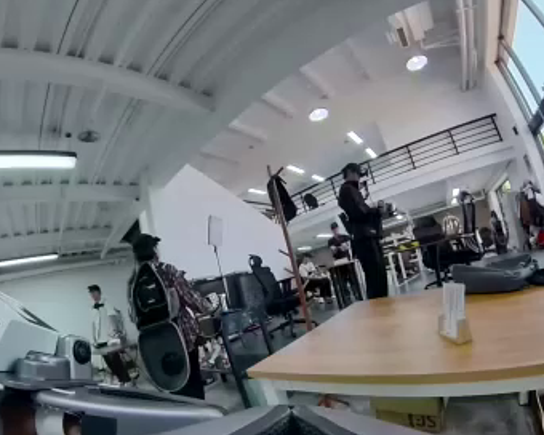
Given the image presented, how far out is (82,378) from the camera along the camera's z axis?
126 millimetres

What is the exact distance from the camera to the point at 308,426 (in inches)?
2.83

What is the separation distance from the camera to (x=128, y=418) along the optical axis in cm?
8.2

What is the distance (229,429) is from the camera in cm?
6.6

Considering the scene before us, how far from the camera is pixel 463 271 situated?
0.793 meters

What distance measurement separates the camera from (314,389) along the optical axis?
52.7 centimetres

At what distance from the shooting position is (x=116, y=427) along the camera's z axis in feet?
0.257
